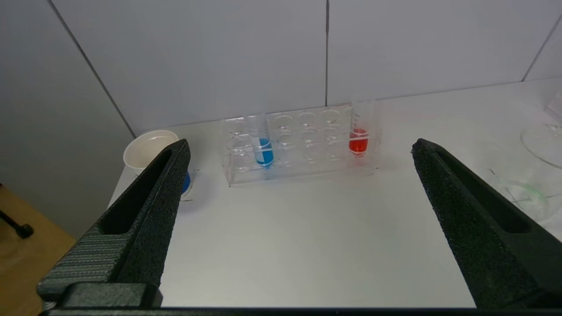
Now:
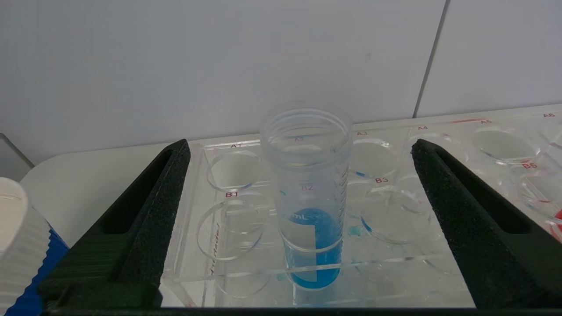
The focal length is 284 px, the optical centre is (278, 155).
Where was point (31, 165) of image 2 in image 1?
[134, 137]
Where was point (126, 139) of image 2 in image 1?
[183, 120]
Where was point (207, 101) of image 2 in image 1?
[225, 100]
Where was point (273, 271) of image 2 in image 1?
[255, 170]
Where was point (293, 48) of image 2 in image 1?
[264, 75]
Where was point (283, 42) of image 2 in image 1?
[259, 73]
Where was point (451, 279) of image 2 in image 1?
[325, 171]
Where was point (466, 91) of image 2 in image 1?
[355, 91]
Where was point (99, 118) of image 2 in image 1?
[171, 109]
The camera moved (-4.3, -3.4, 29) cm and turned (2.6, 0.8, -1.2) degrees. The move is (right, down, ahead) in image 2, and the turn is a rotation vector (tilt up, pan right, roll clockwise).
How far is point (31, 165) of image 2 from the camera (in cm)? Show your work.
Match in image 1: (134, 137)
Lens distortion: small
Without the rotation = (134, 137) rotated by (-2.6, -0.8, 1.2) degrees = (130, 147)
Disparity in x = 130 - 31 = 99 px
Pixels from centre = 130 - 278 = -148 px
Depth = (focal length × move right - pixels from centre × move ahead) / disparity = (284 × (-4.3) - (-148) × 29) / 99 = (-1221.2 - (-4292)) / 99 = 3070.8 / 99 = 31.0 cm
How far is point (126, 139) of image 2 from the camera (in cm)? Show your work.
Match in image 1: (183, 120)
Lens distortion: small
Without the rotation = (183, 120) rotated by (-2.6, -0.8, 1.2) degrees = (180, 131)
Disparity in x = 180 - 126 = 54 px
Pixels from centre = 180 - 278 = -98 px
Depth = (focal length × move right - pixels from centre × move ahead) / disparity = (284 × (-4.3) - (-98) × 29) / 54 = (-1221.2 - (-2842)) / 54 = 1620.8 / 54 = 30.0 cm
